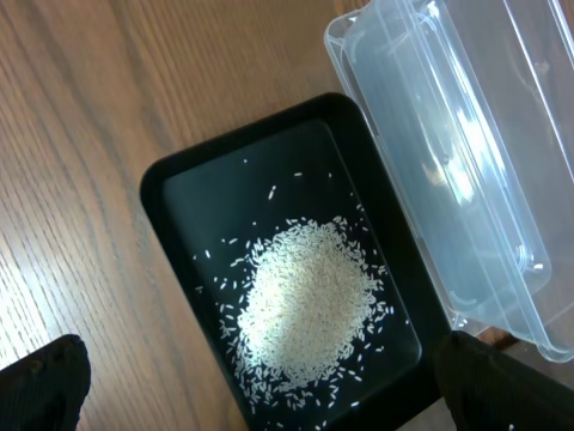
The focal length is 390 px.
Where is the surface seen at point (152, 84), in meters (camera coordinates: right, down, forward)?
(-0.104, -0.101, 0.294)

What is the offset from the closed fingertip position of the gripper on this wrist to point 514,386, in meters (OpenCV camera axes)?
(0.048, -0.003, -0.023)

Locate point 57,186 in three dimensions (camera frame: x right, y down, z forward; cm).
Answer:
(-16.7, -2.1, 27.1)

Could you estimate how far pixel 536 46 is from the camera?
32.3 cm

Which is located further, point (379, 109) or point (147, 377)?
point (379, 109)

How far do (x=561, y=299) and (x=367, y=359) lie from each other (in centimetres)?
17.8

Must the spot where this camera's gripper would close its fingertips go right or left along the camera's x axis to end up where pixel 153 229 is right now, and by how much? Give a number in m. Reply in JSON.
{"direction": "left", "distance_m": 0.093}

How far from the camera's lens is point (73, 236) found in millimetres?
273

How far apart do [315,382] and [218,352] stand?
92mm

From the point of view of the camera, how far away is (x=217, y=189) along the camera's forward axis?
31.0 cm

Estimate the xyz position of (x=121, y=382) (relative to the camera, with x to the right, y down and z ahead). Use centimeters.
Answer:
(-12.4, 12.5, 28.2)

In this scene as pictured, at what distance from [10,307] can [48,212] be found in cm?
7.1

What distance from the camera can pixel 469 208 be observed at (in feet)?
0.99

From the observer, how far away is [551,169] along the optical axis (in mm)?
359

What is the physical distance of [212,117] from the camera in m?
0.31

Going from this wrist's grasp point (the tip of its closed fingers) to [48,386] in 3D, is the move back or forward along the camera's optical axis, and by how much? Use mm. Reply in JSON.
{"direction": "back", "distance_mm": 20}

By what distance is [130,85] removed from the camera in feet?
0.95

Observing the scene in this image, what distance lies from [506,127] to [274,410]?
0.33m

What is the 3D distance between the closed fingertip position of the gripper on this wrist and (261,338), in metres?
0.23

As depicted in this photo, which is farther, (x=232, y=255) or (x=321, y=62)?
(x=321, y=62)

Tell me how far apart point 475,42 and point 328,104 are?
159 millimetres

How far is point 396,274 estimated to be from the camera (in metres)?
0.36

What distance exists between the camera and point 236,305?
0.31 m

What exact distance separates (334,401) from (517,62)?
1.078ft
